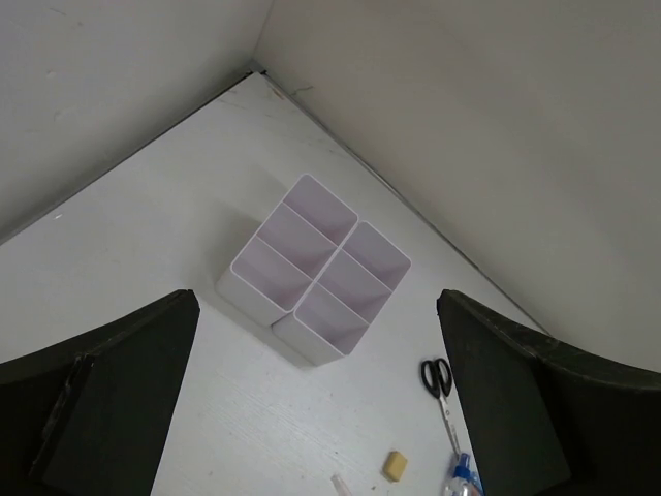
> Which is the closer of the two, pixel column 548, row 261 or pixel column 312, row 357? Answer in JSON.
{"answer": "pixel column 312, row 357"}
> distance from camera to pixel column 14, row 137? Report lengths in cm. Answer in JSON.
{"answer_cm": 37.0}
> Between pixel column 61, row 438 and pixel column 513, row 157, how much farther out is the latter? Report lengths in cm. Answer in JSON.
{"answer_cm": 61.4}
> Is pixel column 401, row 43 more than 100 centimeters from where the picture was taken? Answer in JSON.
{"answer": false}
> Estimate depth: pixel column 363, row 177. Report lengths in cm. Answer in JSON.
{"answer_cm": 78.8}
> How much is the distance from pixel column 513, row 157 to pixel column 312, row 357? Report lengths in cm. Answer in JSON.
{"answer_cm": 47.7}
